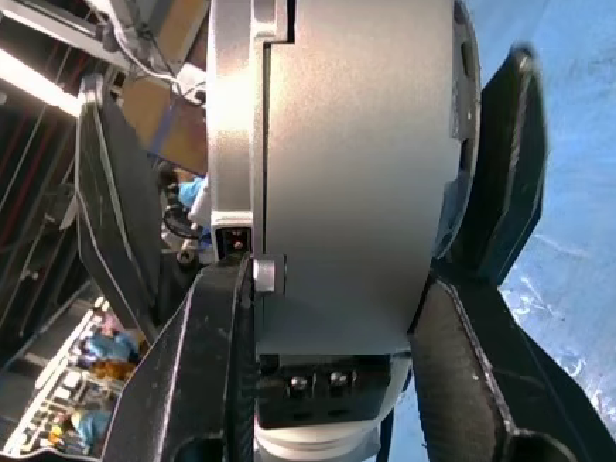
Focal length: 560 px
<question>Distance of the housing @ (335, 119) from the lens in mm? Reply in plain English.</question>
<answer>About 77 millimeters from the camera.</answer>
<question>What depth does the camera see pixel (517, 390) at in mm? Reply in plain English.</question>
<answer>Maybe 66 millimeters.</answer>
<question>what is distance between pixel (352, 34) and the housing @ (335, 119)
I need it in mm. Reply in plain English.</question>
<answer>Roughly 12 millimeters.</answer>
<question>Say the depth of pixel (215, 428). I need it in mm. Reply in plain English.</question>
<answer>61 millimeters, roughly.</answer>
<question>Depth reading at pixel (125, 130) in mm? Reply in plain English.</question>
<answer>Around 106 millimeters.</answer>
